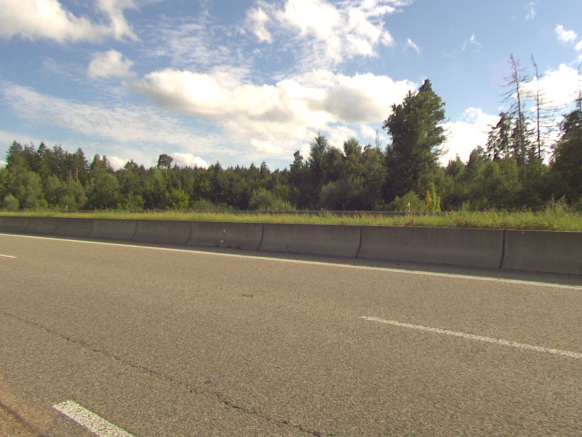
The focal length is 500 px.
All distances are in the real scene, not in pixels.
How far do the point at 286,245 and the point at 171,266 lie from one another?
3560mm

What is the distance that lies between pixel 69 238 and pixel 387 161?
6225 cm

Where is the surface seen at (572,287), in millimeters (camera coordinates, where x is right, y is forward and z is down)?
(4437, 7812, 1046)

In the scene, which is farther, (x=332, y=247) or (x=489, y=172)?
(x=489, y=172)

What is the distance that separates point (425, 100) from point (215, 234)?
222ft

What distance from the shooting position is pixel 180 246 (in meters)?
16.8

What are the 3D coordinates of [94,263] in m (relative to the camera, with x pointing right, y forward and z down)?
(-4.85, 12.72, 1.08)

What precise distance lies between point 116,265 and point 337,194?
221 feet

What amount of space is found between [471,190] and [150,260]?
2251 inches

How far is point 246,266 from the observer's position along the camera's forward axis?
442 inches

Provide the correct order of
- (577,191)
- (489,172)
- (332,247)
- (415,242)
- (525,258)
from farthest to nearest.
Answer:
(489,172), (577,191), (332,247), (415,242), (525,258)

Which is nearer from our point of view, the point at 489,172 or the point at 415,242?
the point at 415,242

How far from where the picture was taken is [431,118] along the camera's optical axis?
7716cm

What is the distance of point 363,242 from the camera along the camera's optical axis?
12.3 m

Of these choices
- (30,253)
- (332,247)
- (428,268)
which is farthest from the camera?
(30,253)

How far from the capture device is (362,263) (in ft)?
37.0

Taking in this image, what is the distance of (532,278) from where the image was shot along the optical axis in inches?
340

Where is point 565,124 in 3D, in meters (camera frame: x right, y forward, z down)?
(34.08, 60.63, -11.27)

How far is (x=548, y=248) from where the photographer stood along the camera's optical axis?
9324 mm

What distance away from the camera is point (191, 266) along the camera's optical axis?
37.4 ft

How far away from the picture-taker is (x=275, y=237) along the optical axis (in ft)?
47.1

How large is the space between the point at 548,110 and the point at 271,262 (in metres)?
67.3

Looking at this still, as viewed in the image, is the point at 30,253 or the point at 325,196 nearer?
the point at 30,253
